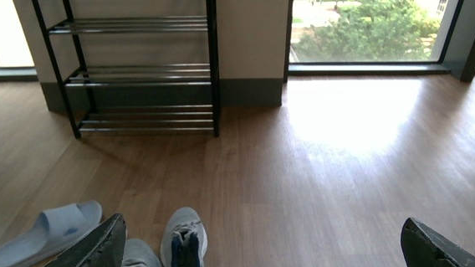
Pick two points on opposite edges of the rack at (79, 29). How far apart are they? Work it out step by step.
Actual span ≈ 51.5 cm
Edges: (44, 42), (217, 40)
Span in pixels = √((217 − 44)² + (42 − 40)²) = 173 px
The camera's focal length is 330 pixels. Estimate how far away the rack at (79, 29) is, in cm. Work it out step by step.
Distance = focal length × actual span / span in pixels = 330 × 51.5 / 173 = 98.2 cm
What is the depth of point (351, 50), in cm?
167.7
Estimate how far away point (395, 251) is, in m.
0.739
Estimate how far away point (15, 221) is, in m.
0.808
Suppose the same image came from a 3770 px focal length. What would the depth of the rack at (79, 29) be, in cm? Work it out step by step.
Distance = focal length × actual span / span in pixels = 3770 × 51.5 / 173 = 1122.3 cm
